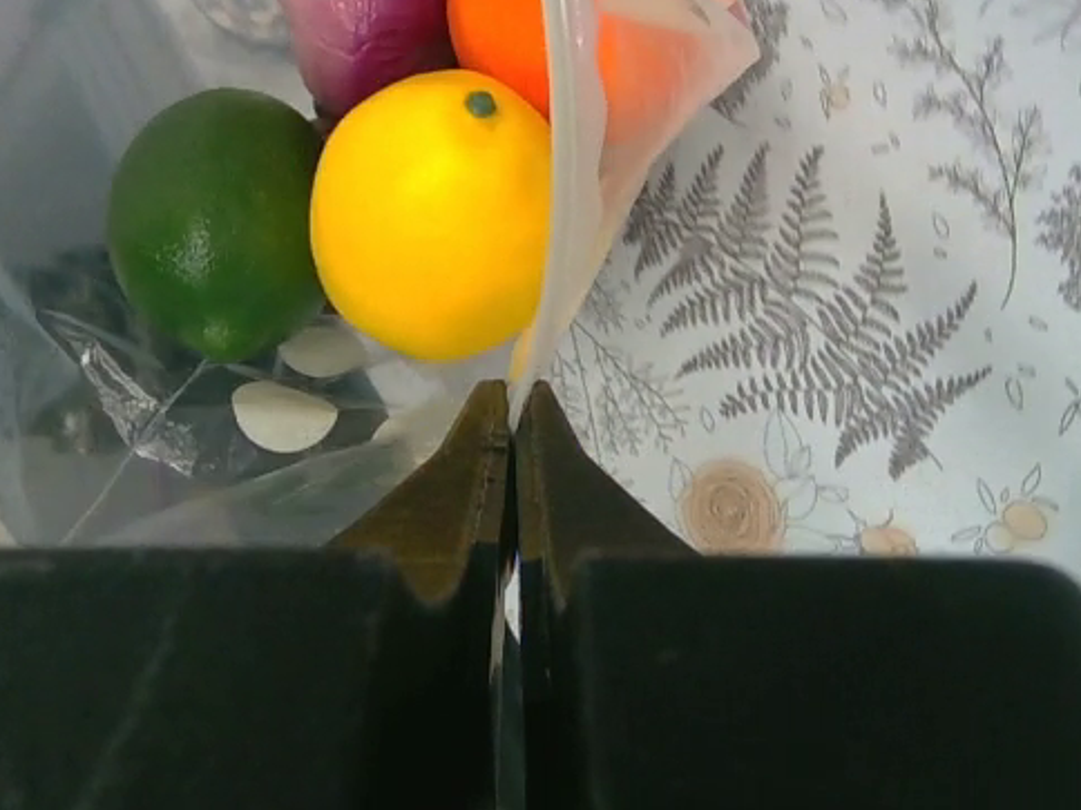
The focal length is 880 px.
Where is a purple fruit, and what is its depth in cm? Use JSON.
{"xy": [367, 10], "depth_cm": 21.8}
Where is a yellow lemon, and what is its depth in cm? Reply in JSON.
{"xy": [436, 172], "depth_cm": 18.6}
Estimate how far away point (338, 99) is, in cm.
23.1
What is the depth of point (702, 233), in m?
0.34
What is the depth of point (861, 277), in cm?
30.9
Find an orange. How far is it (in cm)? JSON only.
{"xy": [494, 21], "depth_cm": 21.0}
